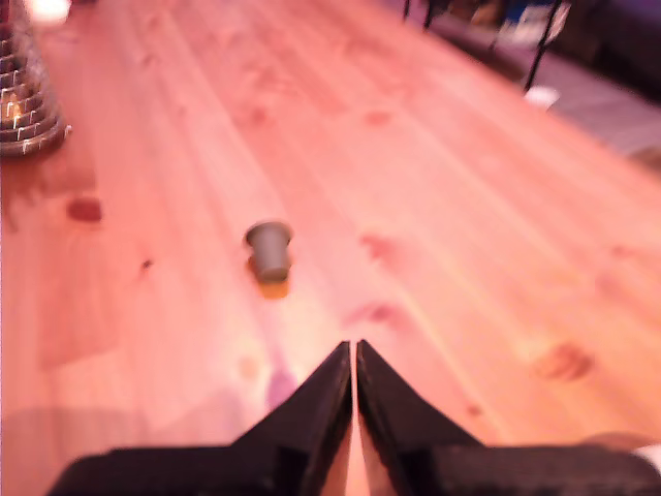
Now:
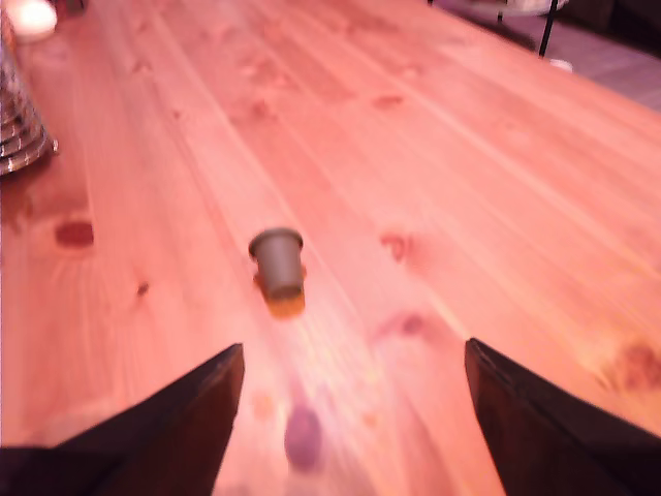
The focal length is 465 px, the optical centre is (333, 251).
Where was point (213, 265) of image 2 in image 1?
[210, 248]
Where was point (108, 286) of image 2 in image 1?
[115, 259]
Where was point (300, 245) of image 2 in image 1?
[289, 238]
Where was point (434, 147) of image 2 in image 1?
[415, 163]
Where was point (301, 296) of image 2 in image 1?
[287, 281]
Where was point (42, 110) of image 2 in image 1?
[55, 93]
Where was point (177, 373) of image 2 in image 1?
[175, 338]
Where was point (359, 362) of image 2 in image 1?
[334, 340]
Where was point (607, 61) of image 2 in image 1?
[589, 96]
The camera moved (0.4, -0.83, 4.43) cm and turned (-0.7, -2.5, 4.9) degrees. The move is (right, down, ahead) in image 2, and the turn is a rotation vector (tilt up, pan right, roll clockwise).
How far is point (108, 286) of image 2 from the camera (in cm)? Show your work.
Match in image 1: (115, 259)
Lens distortion: small
Without the rotation = (115, 259) rotated by (0.7, 2.5, -4.9) degrees = (141, 271)
Disparity in x = 141 - 108 = 33 px
Pixels from centre = 141 - 333 = -192 px
Depth = (focal length * move right - pixels from centre * move ahead) / disparity = (465 * 0.4 - (-192) * 4.43) / 33 = (186 - (-850.56)) / 33 = 1036.56 / 33 = 31.4 cm
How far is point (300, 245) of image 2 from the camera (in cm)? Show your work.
Match in image 1: (289, 238)
Lens distortion: small
Without the rotation = (289, 238) rotated by (0.7, 2.5, -4.9) degrees = (308, 235)
Disparity in y = 235 - 245 = -10 px
Pixels from centre = 235 - 251 = -16 px
Depth = (focal length * move down - pixels from centre * move ahead) / disparity = (465 * (-0.83) - (-16) * 4.43) / (-10) = (-385.95 - (-70.88)) / (-10) = -315.07 / (-10) = 31.5 cm
